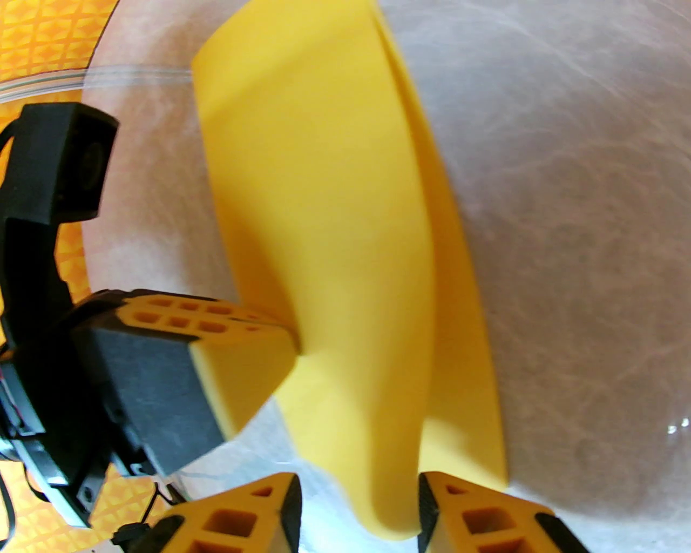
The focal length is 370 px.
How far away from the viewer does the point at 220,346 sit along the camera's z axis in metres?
0.101

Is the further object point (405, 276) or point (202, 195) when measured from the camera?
point (202, 195)

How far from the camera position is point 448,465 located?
0.102m

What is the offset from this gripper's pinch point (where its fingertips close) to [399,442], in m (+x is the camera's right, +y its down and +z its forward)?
(0.014, -0.001, 0.023)

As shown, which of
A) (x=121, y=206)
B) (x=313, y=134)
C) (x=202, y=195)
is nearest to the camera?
(x=313, y=134)

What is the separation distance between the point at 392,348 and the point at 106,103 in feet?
1.315

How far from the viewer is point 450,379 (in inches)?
3.75

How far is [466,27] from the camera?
6.6 cm

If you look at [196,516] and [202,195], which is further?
[202,195]

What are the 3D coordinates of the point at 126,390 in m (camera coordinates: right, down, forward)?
(-0.070, 0.029, 0.093)

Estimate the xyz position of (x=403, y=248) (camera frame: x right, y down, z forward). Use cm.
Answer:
(1.4, -1.3, 9.5)

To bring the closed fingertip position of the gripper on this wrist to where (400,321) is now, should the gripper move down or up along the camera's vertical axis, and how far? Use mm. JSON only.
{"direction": "up", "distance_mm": 42}

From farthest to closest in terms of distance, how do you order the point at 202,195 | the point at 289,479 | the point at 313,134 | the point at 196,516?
the point at 202,195
the point at 313,134
the point at 289,479
the point at 196,516

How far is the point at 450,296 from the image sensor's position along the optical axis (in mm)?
90

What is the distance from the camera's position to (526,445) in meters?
0.083

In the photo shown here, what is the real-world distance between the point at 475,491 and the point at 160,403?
0.305 feet

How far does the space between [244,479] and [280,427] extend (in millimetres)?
92

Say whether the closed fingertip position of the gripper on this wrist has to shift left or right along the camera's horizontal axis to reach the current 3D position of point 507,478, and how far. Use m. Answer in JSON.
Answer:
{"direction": "right", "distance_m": 0.044}

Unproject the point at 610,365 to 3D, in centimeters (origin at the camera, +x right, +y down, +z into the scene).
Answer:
(6.0, 1.6, 6.5)

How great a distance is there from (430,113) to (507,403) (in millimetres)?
76

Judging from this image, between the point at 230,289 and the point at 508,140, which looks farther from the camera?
the point at 230,289

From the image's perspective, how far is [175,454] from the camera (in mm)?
102

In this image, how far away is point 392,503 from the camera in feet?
0.405

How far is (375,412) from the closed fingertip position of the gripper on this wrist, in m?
0.029

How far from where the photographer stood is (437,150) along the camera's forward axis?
0.082m

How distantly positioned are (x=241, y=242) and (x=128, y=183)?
0.180m
